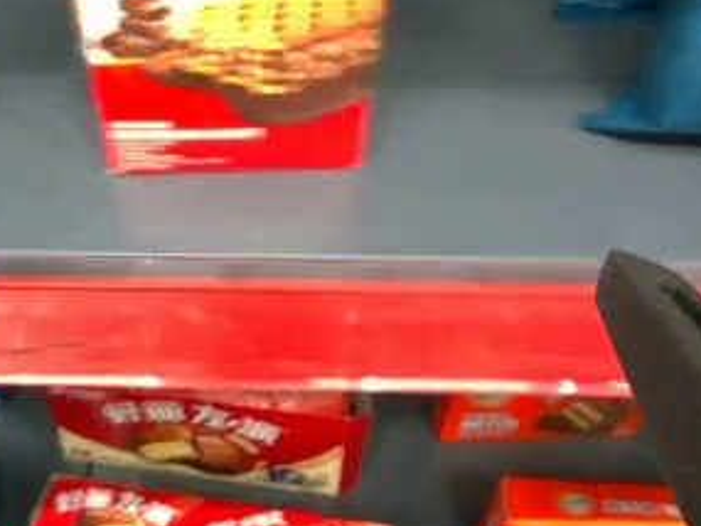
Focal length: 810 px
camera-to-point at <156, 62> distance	26.2 centimeters.
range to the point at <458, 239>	28.4 centimeters.
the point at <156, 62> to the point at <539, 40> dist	19.3 centimeters.
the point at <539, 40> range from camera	38.2 centimeters.
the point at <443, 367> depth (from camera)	28.1 centimeters.
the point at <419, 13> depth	39.1 centimeters.
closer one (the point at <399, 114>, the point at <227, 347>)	The point at <227, 347>.
